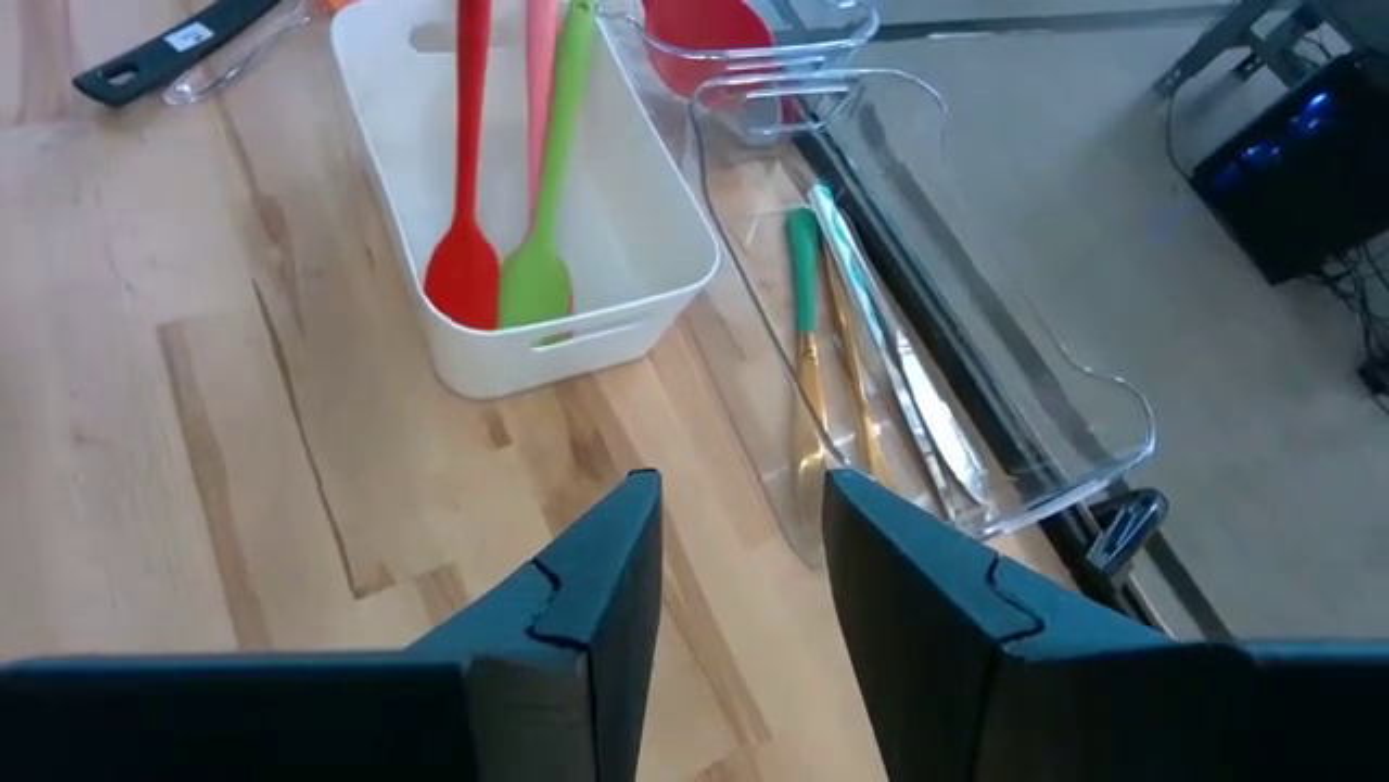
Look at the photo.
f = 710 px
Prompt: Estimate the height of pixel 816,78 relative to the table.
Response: Roughly 9.9 centimeters

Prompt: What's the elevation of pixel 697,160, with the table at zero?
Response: Roughly 0.0 centimeters

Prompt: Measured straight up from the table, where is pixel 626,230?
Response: Roughly 1.9 centimeters

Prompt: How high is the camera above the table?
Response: Roughly 33.4 centimeters

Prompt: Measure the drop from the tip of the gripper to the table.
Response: Roughly 23.7 centimeters

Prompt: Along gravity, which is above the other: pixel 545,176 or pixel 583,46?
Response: Pixel 583,46

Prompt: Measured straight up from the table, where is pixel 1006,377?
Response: Roughly 1.7 centimeters

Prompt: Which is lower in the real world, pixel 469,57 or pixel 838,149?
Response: Pixel 838,149

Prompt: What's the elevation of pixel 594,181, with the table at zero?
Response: Roughly 1.9 centimeters

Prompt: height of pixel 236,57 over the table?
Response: Roughly 0.0 centimeters

